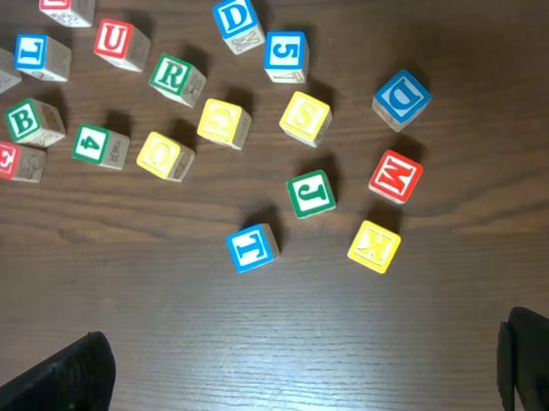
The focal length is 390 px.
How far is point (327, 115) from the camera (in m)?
0.29
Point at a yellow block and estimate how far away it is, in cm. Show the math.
Pixel: (377, 242)
Edges: (355, 237), (393, 256)
Span in the image = √((393 - 355)² + (256 - 237)²) = 42 px
Actual span ≈ 3.1 cm
Distance from the camera = focal length · actual span / span in the image = 390 · 3.1 / 42 = 28.8 cm
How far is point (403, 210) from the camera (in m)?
0.31
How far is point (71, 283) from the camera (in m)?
0.35
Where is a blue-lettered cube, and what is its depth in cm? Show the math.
Pixel: (253, 247)
Edges: (246, 228), (259, 266)
Span in the image = √((259 - 246)² + (266 - 228)²) = 40 px
Actual span ≈ 3.1 cm
Distance from the camera = focal length · actual span / span in the image = 390 · 3.1 / 40 = 30.2 cm
